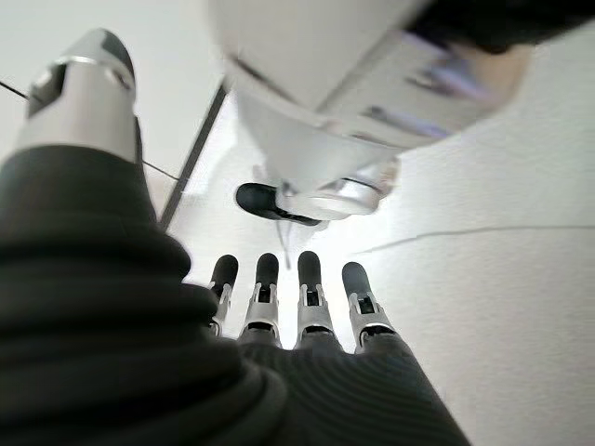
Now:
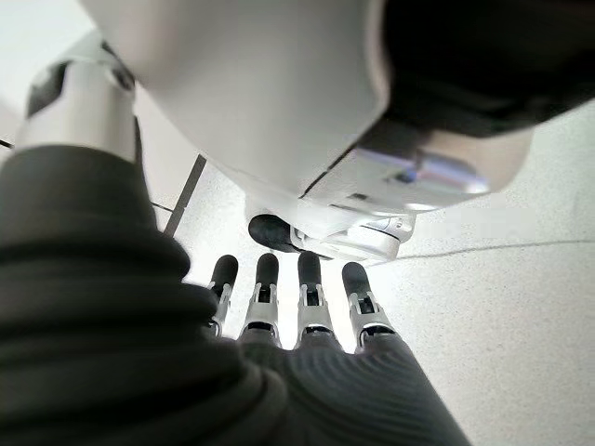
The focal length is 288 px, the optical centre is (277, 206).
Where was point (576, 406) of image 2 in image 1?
[581, 375]
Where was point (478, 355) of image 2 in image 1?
[481, 322]
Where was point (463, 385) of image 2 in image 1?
[465, 350]
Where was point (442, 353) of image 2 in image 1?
[445, 319]
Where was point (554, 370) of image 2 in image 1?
[559, 339]
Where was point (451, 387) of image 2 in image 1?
[452, 352]
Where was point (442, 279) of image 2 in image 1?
[448, 248]
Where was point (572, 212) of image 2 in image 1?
[585, 183]
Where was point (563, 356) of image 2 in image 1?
[569, 326]
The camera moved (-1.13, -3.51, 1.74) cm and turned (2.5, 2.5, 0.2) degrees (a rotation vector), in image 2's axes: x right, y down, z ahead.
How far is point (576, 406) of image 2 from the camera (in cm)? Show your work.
Match in image 1: (581, 375)
Lens distortion: too large to triangulate
Depth ≈ 57.7 cm
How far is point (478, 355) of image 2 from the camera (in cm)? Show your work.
Match in image 1: (481, 322)
Lens distortion: too large to triangulate
Depth ≈ 58.3 cm
